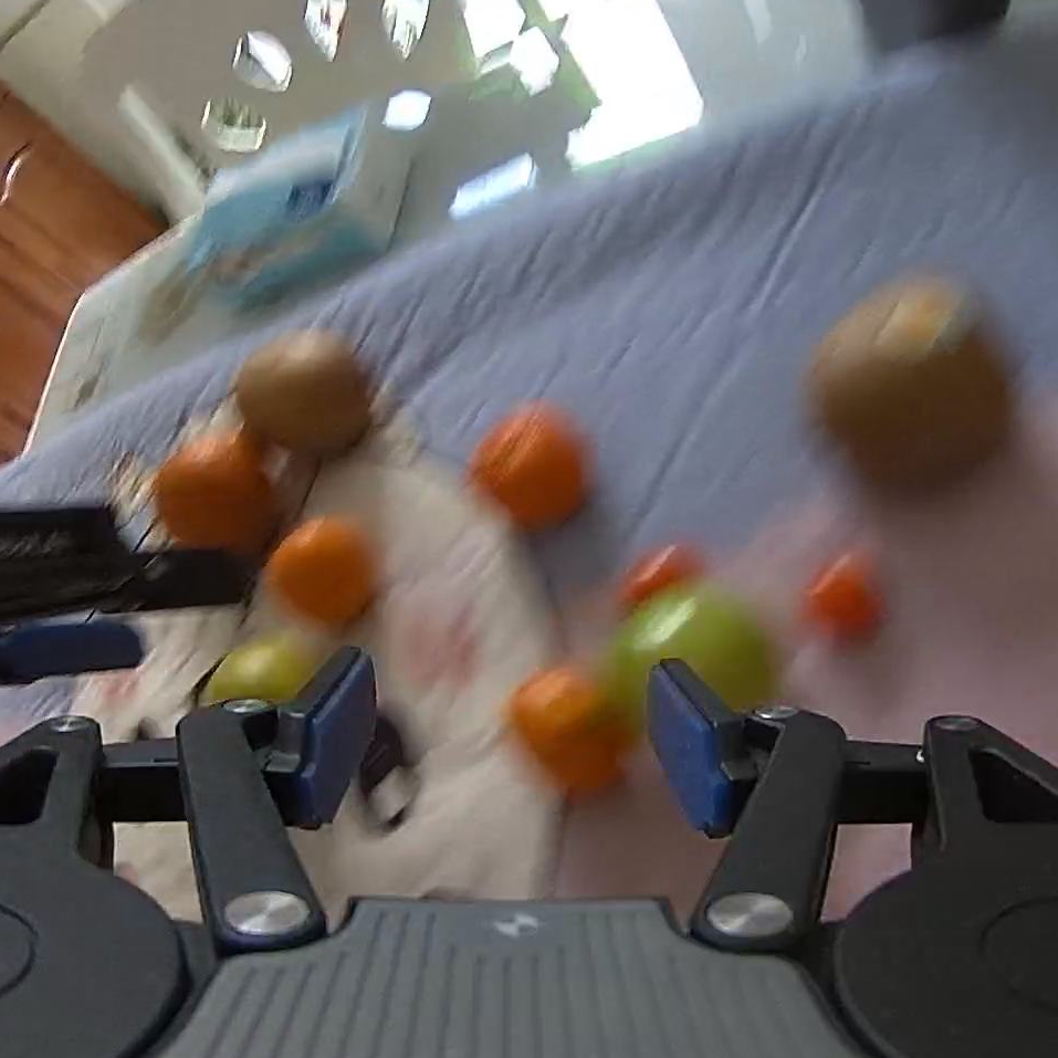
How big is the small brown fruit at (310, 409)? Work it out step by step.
Physical span ≈ 5.5 cm
Opposite edges: (276, 341), (333, 453)
Apparent span = √((333 − 276)² + (453 − 341)²) = 126 px
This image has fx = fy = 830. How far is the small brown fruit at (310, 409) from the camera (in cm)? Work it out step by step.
Distance = focal length × physical span / apparent span = 830 × 5.5 / 126 = 36.2 cm
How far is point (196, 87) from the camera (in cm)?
59.0
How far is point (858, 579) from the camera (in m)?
0.212
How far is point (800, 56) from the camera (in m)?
0.371
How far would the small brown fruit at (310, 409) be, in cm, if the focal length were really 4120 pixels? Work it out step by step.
Distance = focal length × physical span / apparent span = 4120 × 5.5 / 126 = 179.8 cm
